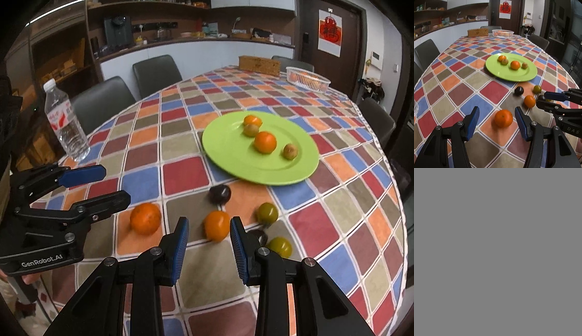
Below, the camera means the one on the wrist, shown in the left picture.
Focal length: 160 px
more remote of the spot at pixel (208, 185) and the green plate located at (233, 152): The green plate located at (233, 152)
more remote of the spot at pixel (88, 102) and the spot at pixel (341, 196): The spot at pixel (88, 102)
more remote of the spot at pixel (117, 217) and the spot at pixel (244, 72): The spot at pixel (244, 72)
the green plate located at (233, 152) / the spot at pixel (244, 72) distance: 77.2 cm
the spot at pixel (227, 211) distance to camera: 20.2 cm
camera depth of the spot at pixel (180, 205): 21.2 cm
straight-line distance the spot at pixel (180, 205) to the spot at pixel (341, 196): 26.4 cm
